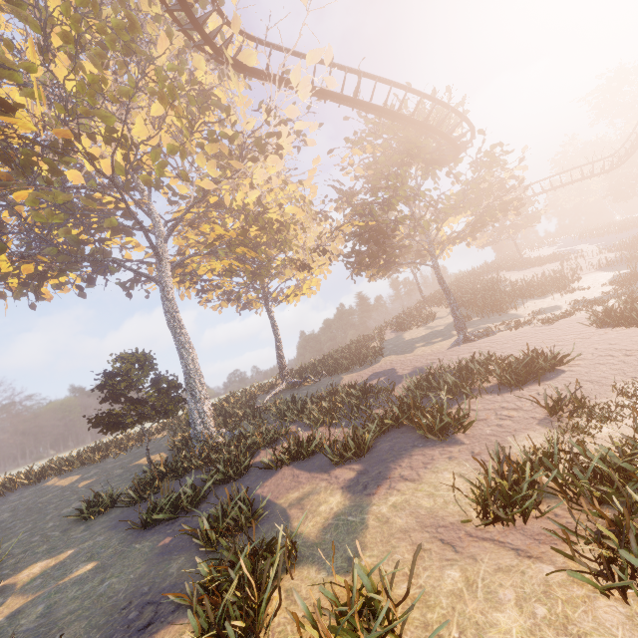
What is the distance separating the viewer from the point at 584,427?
8711mm

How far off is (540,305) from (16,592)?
3390cm

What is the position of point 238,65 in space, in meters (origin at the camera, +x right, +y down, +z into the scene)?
(-4.44, -14.03, 17.64)

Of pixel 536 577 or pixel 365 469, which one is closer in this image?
pixel 536 577

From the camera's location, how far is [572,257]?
3872 cm

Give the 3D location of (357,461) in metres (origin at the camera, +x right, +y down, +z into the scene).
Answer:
(1.30, 4.83, 10.84)

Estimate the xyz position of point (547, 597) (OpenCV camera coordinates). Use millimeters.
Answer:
(3283, 3999, 4578)

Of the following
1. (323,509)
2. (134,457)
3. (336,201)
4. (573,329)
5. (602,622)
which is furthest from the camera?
(336,201)

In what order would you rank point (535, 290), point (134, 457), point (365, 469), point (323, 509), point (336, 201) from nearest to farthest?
1. point (323, 509)
2. point (365, 469)
3. point (134, 457)
4. point (336, 201)
5. point (535, 290)

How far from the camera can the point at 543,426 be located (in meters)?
9.70

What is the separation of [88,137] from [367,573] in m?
21.4

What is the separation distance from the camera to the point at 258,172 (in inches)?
938

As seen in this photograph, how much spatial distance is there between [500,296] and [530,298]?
9.30 ft

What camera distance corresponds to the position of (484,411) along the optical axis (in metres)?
11.5

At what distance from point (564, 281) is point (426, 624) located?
34248mm

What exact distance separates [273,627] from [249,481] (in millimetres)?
6924

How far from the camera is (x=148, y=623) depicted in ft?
21.1

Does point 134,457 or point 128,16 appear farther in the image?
point 134,457

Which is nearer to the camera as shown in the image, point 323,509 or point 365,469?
point 323,509

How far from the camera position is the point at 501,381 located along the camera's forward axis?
42.7ft

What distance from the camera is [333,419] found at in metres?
15.1

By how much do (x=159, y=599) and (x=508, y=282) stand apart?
40.6m

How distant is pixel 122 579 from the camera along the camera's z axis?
8.33 meters
